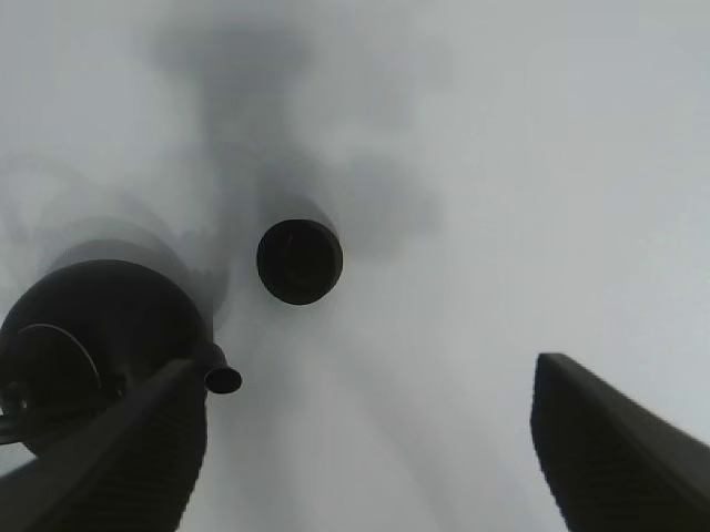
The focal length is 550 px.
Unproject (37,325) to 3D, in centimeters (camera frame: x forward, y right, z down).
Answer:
(27.8, -15.8, 3.9)

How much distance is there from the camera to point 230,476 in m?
0.10

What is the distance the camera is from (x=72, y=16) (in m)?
0.35

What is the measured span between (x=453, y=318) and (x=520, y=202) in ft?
0.25

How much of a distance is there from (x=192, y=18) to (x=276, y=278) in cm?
16.6

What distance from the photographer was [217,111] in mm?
345

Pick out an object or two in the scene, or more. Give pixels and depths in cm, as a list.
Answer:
- teacup [298, 259]: 32.4 cm
- kettle [101, 344]: 27.6 cm

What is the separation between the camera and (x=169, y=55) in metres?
0.34

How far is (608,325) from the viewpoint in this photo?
30.2cm

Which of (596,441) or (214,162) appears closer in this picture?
(596,441)

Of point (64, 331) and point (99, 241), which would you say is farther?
point (99, 241)

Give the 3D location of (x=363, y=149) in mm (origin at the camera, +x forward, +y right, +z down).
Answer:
(328, 5, -58)

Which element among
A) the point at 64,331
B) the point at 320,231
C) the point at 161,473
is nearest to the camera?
the point at 161,473

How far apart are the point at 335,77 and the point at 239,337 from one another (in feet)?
0.57

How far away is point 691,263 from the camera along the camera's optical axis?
0.29 metres

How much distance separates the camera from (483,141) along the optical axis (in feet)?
1.01

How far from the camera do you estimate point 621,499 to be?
0.07m

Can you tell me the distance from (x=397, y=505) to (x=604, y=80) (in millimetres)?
272
